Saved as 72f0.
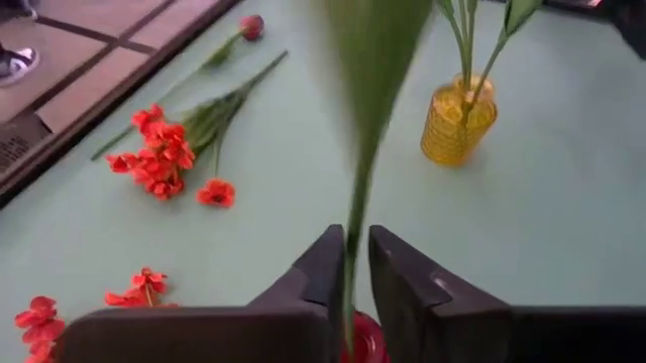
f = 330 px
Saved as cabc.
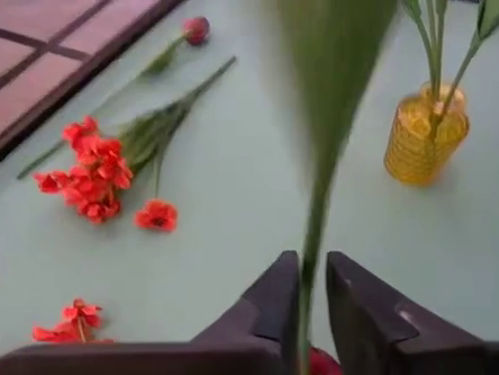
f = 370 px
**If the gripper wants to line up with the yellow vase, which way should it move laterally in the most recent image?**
Right

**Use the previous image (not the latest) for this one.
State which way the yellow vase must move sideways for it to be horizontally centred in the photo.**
Left

